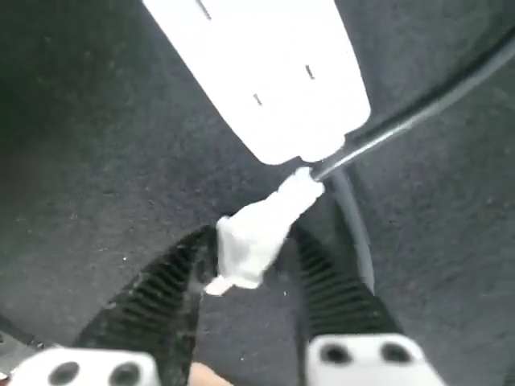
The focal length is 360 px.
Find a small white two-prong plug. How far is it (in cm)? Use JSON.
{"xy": [241, 250], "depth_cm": 12.0}
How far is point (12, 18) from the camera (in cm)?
9.2
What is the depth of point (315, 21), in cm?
8.3
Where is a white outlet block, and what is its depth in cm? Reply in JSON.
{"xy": [265, 72], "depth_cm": 9.2}
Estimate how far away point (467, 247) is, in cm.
12.3
